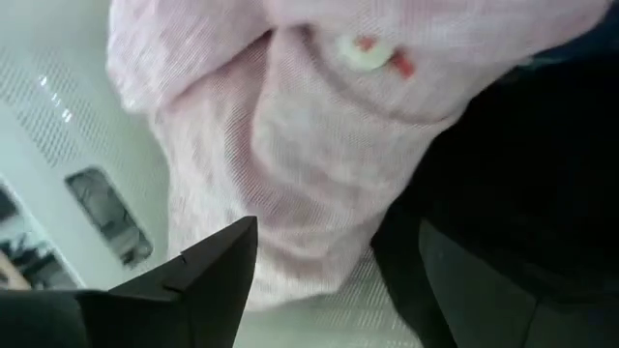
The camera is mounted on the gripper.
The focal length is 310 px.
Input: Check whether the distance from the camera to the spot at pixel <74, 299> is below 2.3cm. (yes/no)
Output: No
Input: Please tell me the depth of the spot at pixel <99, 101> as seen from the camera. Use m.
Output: ~0.229m
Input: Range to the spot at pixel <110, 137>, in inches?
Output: ~9.3in
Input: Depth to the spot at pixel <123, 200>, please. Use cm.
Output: ~23.4cm
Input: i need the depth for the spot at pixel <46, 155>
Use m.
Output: ~0.207m
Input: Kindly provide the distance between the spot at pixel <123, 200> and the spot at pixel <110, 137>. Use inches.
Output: ~1.9in
